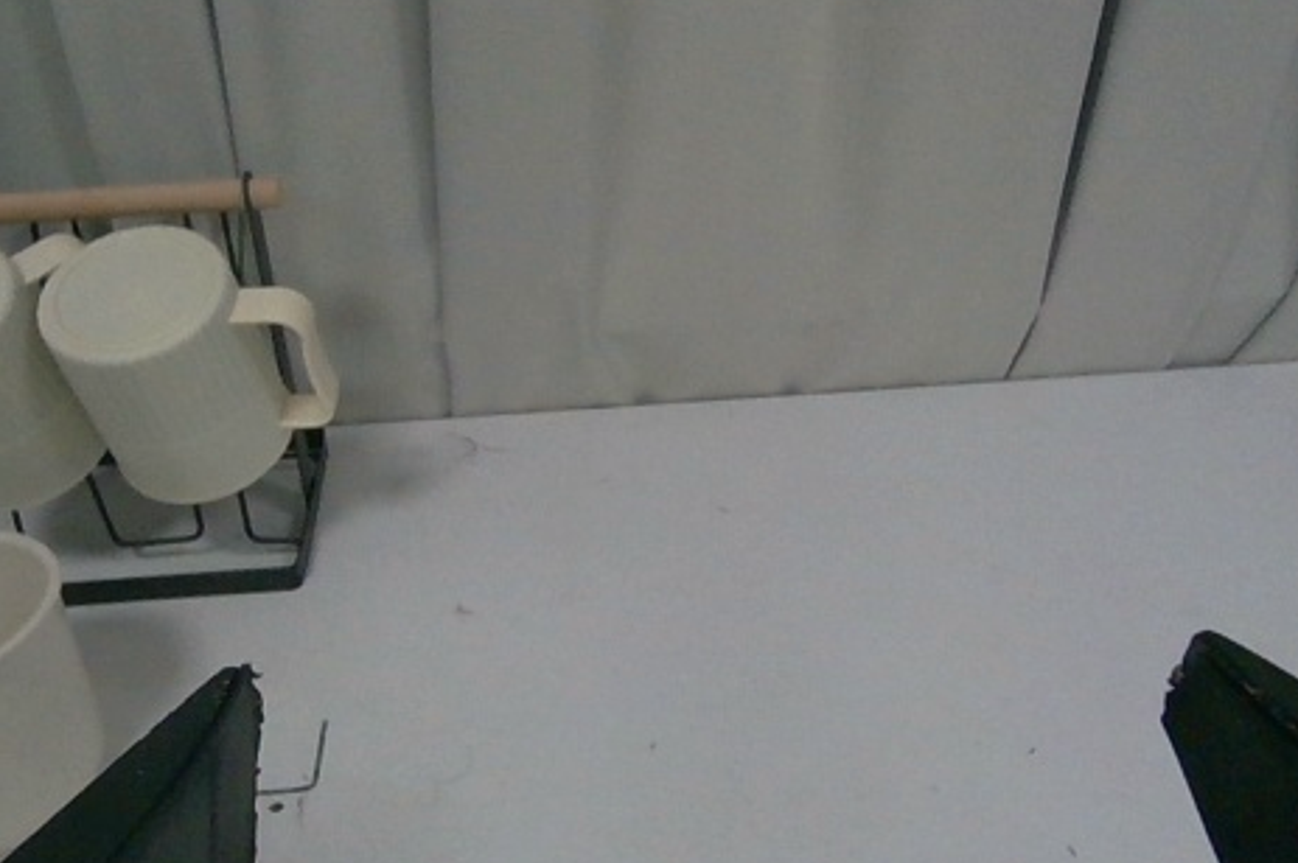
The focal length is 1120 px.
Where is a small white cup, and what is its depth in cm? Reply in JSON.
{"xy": [164, 351], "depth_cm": 42.6}
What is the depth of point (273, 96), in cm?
52.6
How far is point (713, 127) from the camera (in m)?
0.563
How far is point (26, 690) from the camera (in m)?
0.375
